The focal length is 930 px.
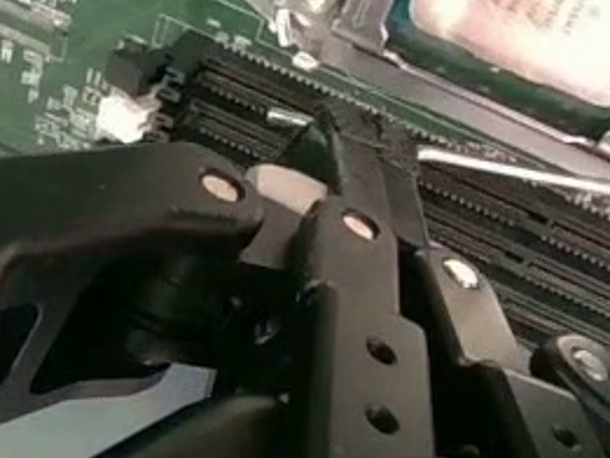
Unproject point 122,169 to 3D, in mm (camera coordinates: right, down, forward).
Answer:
(-20, -7, 103)

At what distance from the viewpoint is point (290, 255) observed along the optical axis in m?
0.115

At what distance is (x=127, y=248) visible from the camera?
0.096 meters

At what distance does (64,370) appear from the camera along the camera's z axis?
0.102 m

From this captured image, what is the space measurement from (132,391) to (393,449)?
0.042 meters

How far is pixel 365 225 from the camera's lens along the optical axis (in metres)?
0.122

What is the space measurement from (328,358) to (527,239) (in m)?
0.098

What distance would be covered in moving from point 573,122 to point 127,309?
0.285 feet

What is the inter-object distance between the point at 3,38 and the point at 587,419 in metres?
0.141

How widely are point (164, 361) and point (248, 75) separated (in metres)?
0.077

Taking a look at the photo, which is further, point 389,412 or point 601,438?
point 601,438

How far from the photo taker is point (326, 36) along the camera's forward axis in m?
0.162

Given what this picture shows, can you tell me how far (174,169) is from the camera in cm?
10.8

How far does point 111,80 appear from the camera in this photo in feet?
0.539

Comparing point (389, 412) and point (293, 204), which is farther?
point (293, 204)

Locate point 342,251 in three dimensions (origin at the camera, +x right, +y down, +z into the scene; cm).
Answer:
(0.4, 0.3, 11.1)

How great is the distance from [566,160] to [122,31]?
8.7cm

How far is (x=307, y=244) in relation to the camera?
0.112 meters

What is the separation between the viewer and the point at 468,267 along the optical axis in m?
0.129

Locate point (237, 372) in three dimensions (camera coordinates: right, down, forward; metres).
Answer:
(-0.008, 0.017, 0.108)
